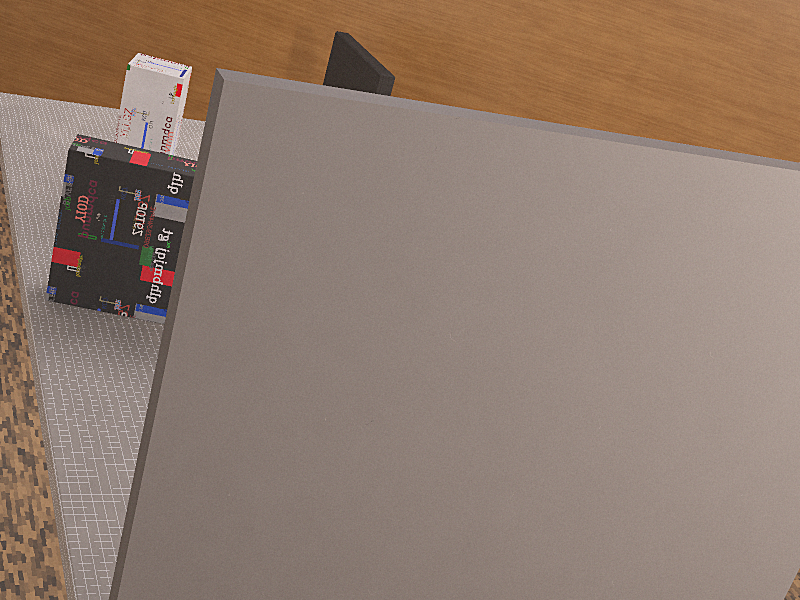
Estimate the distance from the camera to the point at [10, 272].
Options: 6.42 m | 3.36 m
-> 3.36 m
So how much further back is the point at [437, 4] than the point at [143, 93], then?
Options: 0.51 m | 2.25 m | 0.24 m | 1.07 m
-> 2.25 m
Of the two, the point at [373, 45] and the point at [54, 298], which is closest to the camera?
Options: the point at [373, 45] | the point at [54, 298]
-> the point at [54, 298]
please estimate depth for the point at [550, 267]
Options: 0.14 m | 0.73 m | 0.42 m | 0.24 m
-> 0.73 m
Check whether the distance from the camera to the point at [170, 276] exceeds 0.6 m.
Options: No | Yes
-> Yes
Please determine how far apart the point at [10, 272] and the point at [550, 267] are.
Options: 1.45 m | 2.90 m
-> 2.90 m
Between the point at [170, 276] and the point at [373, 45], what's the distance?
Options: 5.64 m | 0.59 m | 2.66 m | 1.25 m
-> 2.66 m
